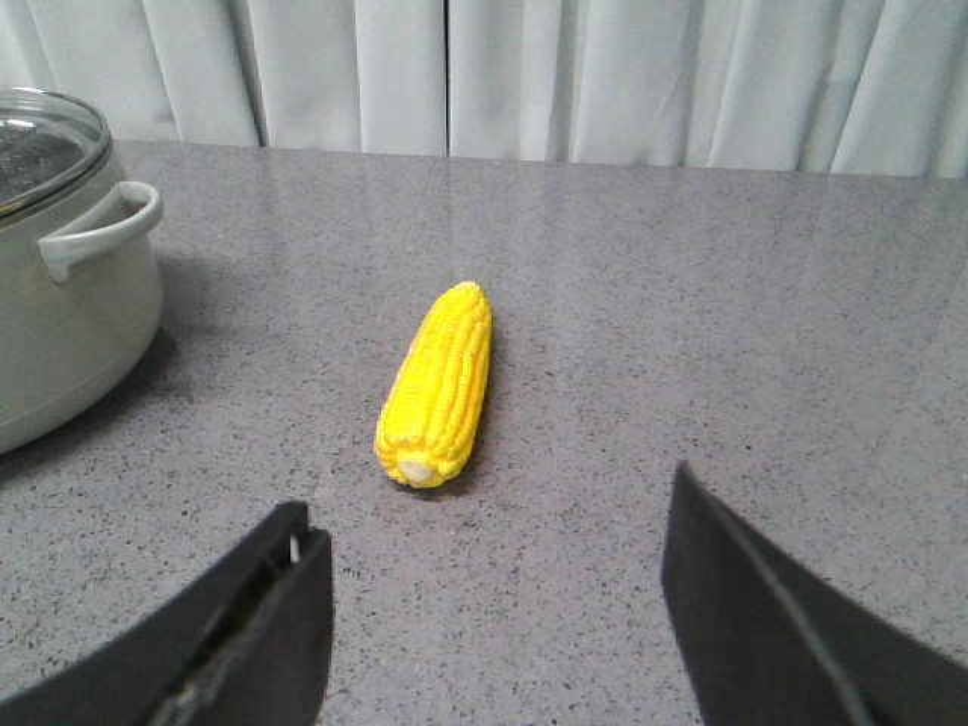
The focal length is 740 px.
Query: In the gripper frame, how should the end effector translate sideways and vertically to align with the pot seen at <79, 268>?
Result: 20.9 cm to the left, 2.7 cm down
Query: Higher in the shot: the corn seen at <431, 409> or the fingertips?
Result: the corn seen at <431, 409>
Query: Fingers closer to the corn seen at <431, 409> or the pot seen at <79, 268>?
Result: closer: the corn
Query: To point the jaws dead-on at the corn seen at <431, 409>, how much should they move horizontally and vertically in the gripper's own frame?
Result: 2.9 cm to the left, 9.4 cm down
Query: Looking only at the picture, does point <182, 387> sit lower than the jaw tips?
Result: no
